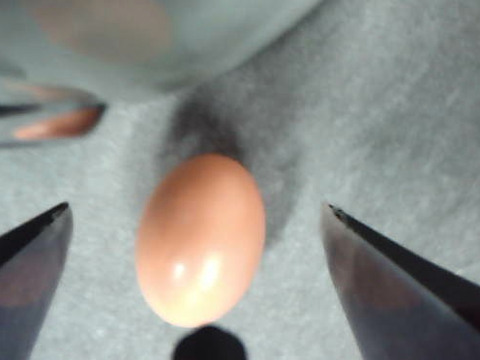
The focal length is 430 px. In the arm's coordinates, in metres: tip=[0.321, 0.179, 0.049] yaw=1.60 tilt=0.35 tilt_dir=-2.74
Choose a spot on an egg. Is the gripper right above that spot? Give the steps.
Egg: at (201, 238)
Going straight down, the gripper lands at: (204, 213)
Gap right in the picture: about -0.001 m
Gap up in the picture: about -0.008 m
Picture right, in the arm's axes = (cos(yaw), sin(yaw)) = (cos(1.60), sin(1.60)) = (-0.029, 1.000)
Picture up, in the arm's axes = (-sin(yaw), cos(yaw)) = (-1.000, -0.029)
Move = gap right * picture right + gap up * picture up = -0.001 * (-0.029, 1.000) + (-0.008) * (-1.000, -0.029) = (0.008, -0.001) m
Goal = tip + move = (0.321, 0.179) + (0.008, -0.001) = (0.329, 0.178) m
Length of the move = sqrt(0.008^2 + (-0.001)^2) = 0.008 m
Lined up (within 0.02 m)? 0.008 < 0.02, so yes
